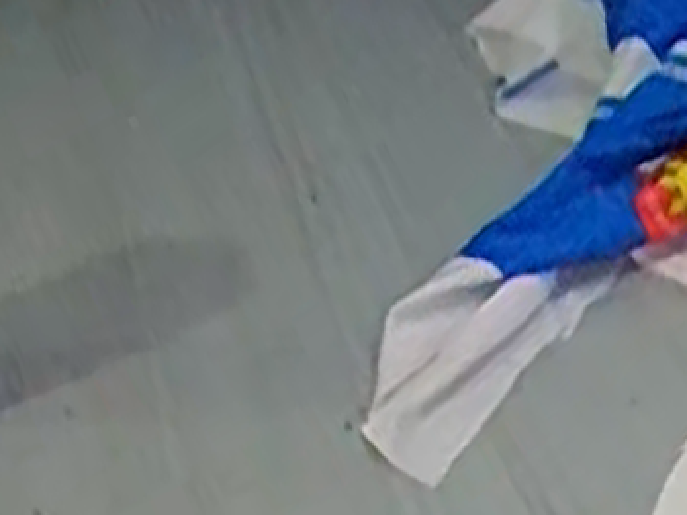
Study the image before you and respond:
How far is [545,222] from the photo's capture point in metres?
0.693

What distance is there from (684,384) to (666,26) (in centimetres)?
22.1

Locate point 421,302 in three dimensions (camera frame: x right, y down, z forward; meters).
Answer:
(0.034, 0.019, 0.651)

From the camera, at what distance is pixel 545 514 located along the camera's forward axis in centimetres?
56.3

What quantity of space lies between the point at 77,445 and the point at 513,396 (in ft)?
0.591

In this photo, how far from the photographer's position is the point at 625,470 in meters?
0.582

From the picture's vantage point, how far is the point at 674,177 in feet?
2.289

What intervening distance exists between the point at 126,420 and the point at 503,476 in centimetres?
16.0

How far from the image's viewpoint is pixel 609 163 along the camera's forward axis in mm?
704

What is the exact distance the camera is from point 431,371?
0.612 meters

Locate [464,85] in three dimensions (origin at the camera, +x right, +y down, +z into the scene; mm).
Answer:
(91, -129, 1142)

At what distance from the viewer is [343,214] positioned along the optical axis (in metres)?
1.051

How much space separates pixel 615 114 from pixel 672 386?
15.2cm

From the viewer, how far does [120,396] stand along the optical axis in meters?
0.624

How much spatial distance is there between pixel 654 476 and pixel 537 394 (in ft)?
0.213

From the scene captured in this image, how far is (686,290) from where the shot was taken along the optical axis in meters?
0.683

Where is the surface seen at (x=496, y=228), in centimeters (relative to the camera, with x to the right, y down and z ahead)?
(6.9, -1.3, 68.8)
